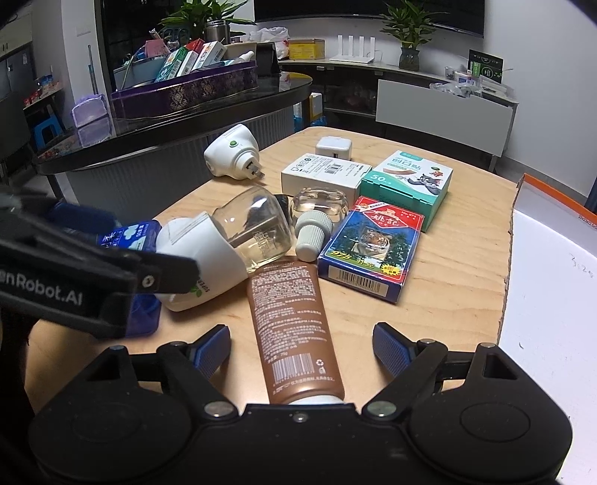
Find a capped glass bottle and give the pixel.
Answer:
[313, 220]

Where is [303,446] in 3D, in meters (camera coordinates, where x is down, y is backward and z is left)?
(0.036, -0.046, -0.001)

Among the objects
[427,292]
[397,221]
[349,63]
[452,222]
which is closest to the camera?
[427,292]

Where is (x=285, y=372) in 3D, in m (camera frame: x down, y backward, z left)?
(0.049, -0.117, 0.006)

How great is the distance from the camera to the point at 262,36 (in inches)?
46.34

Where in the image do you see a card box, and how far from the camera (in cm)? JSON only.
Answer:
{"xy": [369, 250], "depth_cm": 18.8}

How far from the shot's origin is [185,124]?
35.7cm

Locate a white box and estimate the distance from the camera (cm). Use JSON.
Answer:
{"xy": [320, 175], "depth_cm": 25.3}

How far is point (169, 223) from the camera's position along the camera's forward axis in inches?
6.90

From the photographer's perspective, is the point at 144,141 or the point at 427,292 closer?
the point at 427,292

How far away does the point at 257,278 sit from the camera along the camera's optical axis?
6.99 inches

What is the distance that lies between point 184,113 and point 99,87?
111.81 inches

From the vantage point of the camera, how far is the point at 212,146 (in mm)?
285

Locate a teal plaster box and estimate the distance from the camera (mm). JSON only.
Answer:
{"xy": [410, 186], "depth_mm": 230}

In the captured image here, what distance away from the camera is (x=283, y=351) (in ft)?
0.409

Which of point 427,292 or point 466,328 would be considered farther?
point 427,292

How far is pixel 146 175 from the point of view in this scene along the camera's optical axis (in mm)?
435

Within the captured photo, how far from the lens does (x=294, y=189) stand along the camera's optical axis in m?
0.265

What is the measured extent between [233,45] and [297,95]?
22.7cm

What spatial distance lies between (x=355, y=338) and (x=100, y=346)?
0.176 meters

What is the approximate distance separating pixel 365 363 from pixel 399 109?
1.216m

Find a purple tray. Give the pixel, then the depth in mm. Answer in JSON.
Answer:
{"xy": [186, 89], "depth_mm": 349}

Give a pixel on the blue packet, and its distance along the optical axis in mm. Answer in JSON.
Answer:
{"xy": [139, 232], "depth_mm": 186}
